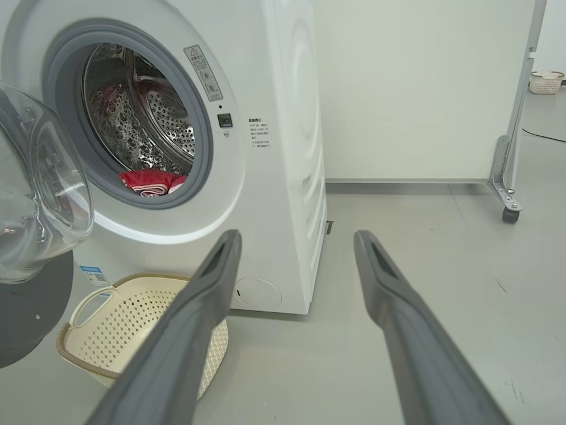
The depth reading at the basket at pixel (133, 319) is 0.686 m.
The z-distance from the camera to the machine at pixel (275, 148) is 0.476 m.
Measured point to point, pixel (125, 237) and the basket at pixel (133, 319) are 0.203 m apart.
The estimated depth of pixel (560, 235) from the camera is 0.848 m.
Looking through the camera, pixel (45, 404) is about 0.568 m away.
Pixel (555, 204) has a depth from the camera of 0.986 m.
